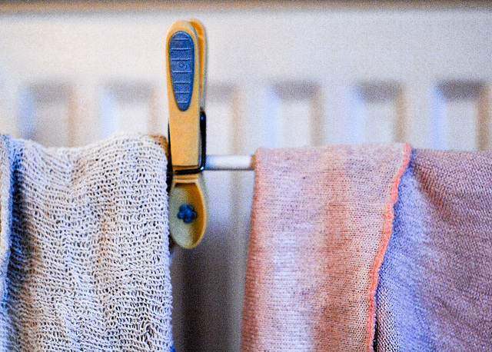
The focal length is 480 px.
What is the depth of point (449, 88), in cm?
24.6
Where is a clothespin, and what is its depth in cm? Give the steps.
Location: (186, 131)
Edge pixels: (186, 21), (187, 247)
Apparent size = sqrt((187 - 186)^2 + (247 - 21)^2) = 226 px
Actual size ≈ 7.9 cm
Depth = focal length * actual size / apparent size = 480 * 7.9 / 226 = 16.8 cm
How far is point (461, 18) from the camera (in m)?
0.243
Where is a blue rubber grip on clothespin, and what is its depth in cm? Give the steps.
Location: (181, 68)
Edge pixels: (181, 31), (183, 111)
Apparent size = sqrt((183 - 181)^2 + (111 - 31)^2) = 80 px
Actual size ≈ 2.7 cm
Depth = focal length * actual size / apparent size = 480 * 2.7 / 80 = 16.2 cm
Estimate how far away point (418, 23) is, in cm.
24.4
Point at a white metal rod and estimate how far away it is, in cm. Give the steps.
Location: (230, 162)
Edge pixels: (205, 163), (254, 162)
Apparent size = sqrt((254 - 205)^2 + (163 - 162)^2) = 49 px
Actual size ≈ 1.8 cm
Depth = focal length * actual size / apparent size = 480 * 1.8 / 49 = 17.6 cm
